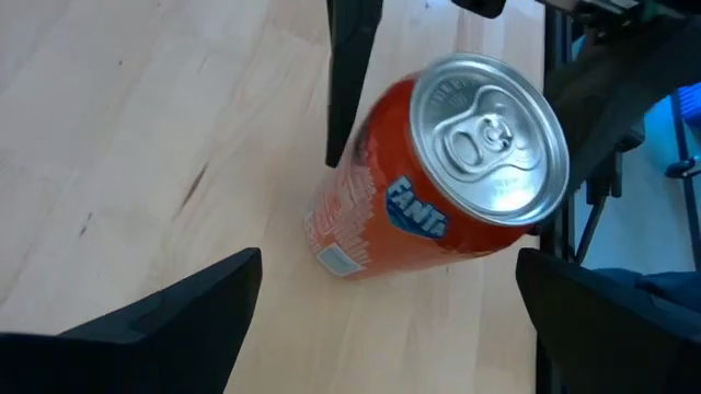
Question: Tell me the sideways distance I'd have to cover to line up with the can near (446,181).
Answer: Right: 1.5 cm.

